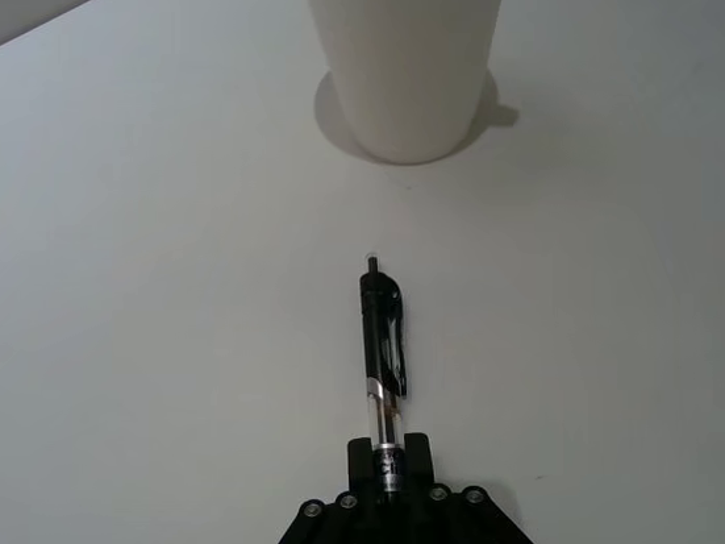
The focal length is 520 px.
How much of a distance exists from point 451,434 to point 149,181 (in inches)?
7.11

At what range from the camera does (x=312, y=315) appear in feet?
0.70

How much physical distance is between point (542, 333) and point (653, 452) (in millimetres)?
56

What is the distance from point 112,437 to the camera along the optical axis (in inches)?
7.66

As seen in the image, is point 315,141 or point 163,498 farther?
point 315,141

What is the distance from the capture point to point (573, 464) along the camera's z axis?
0.18m

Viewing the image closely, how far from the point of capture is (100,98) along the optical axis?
283 mm

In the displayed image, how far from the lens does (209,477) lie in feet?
0.61

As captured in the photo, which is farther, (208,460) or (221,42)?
(221,42)

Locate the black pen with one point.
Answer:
(382, 351)

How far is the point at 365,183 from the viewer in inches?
9.59

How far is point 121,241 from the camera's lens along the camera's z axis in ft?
0.77

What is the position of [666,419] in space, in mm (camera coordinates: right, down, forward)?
(110, 53, 183)

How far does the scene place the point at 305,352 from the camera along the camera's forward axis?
206 millimetres

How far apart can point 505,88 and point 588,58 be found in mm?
55

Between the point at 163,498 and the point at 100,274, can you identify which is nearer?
the point at 163,498

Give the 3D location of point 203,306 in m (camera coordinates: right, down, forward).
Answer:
(-0.067, 0.014, 0.219)

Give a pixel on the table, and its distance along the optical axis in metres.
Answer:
(108,297), 0.224 metres

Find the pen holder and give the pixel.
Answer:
(407, 59)

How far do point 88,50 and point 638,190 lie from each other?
317mm
